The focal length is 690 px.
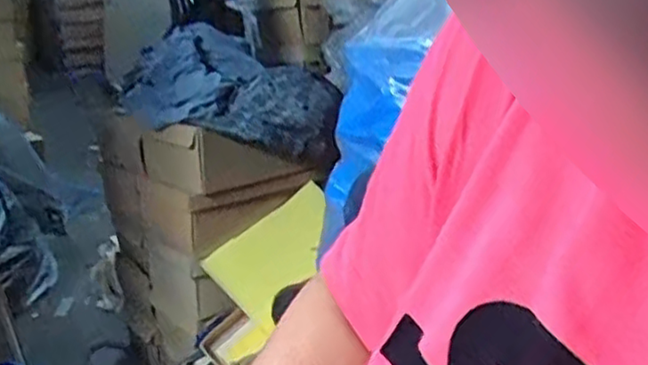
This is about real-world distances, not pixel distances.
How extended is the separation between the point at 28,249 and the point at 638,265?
1679 mm

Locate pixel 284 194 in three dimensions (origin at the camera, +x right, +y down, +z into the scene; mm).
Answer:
(-66, 20, 1137)

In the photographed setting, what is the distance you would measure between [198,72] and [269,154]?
0.17 meters

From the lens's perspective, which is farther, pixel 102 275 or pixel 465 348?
pixel 102 275

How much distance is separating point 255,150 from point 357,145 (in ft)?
0.84

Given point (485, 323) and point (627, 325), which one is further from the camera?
point (485, 323)

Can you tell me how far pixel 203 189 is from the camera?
3.412 feet

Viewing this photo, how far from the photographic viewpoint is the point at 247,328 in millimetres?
1089

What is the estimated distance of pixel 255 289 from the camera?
1156 millimetres

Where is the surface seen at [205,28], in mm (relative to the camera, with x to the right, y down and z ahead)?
(-193, -249, 1115)

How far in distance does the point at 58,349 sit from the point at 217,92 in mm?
726

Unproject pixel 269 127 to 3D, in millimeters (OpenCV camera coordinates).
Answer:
(-82, -82, 1030)

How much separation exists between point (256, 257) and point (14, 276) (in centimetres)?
65.2

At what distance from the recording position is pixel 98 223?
6.978 ft

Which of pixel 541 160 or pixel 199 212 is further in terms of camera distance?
pixel 199 212

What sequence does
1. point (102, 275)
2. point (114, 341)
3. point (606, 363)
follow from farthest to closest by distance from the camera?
point (102, 275) → point (114, 341) → point (606, 363)

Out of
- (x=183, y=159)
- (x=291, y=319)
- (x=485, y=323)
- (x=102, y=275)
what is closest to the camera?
(x=485, y=323)

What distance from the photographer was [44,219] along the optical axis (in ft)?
6.09

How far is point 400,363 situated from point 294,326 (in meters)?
0.13

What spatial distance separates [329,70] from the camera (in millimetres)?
1268

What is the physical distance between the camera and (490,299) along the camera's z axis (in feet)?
0.67

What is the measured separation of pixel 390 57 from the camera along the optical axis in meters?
0.81

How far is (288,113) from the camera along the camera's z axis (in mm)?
1034
